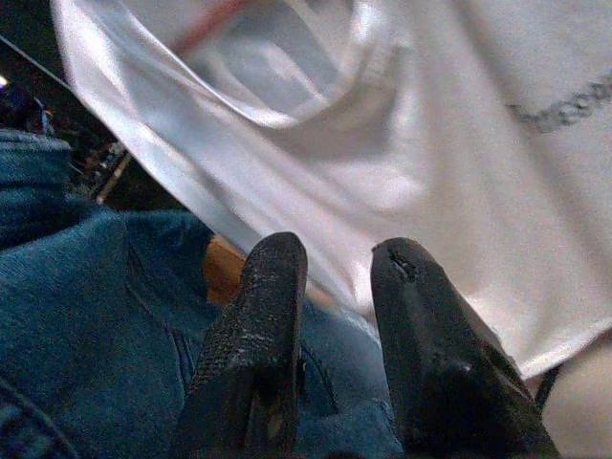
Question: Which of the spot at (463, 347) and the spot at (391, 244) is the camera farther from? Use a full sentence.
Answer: Between the spot at (463, 347) and the spot at (391, 244), the greater distance from the camera belongs to the spot at (391, 244).

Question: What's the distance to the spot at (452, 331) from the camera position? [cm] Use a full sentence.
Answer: The camera is separated from the spot at (452, 331) by 6.3 cm.

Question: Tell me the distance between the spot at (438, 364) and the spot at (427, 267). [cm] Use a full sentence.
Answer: The 3D distance between the spot at (438, 364) and the spot at (427, 267) comes to 2.4 cm.

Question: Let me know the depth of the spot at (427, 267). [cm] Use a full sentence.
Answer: The spot at (427, 267) has a depth from the camera of 7.8 cm.

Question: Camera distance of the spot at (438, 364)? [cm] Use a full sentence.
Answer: Relative to the camera, the spot at (438, 364) sits at a depth of 5.9 cm.

